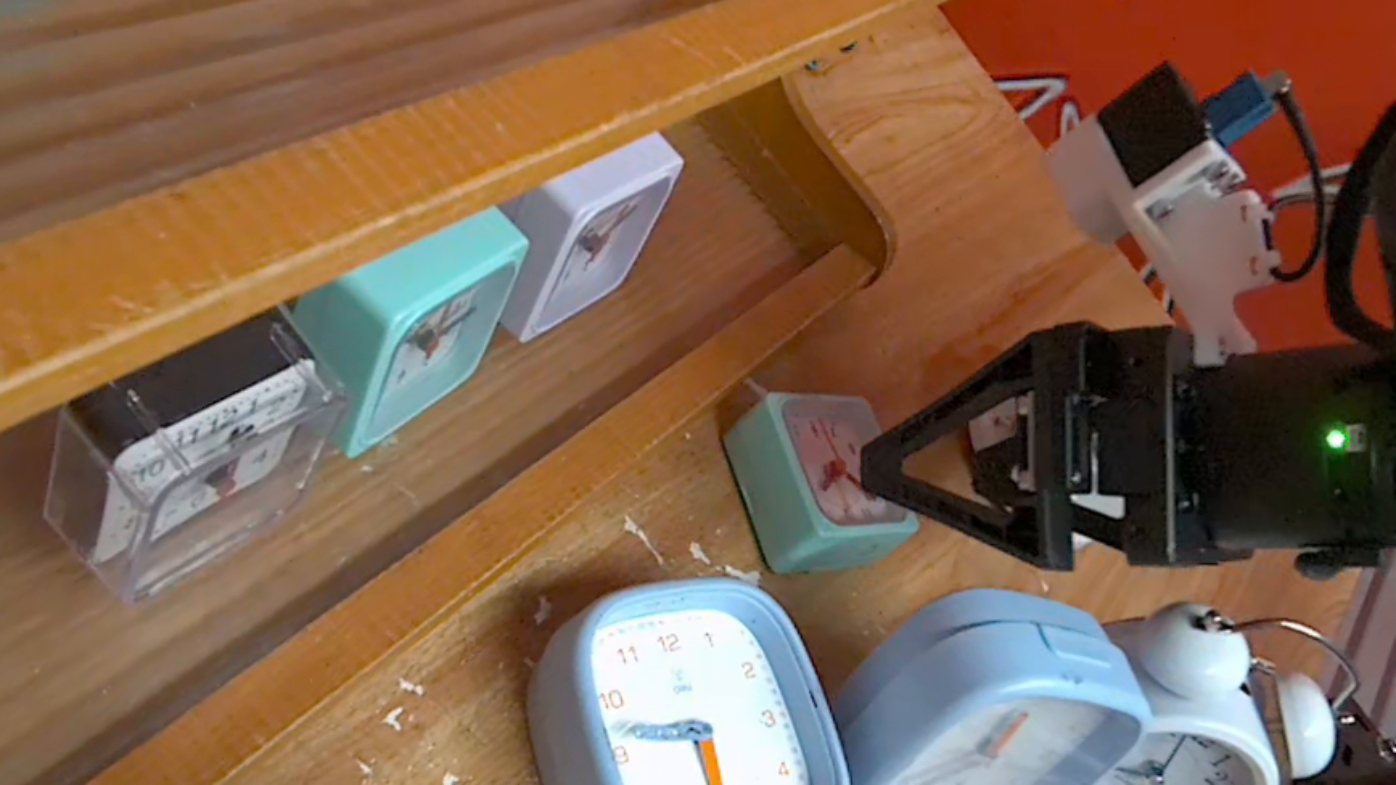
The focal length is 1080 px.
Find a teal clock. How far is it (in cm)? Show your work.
Pixel: (793, 447)
Edge pixels: (782, 394), (851, 565)
Span in the image = √((851 − 782)² + (565 − 394)²) = 184 px
True span ≈ 6.8 cm
Distance = focal length × true span / span in the image = 1080 × 6.8 / 184 = 39.9 cm
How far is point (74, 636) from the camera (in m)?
0.278
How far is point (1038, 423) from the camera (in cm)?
33.8
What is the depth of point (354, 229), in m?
0.175
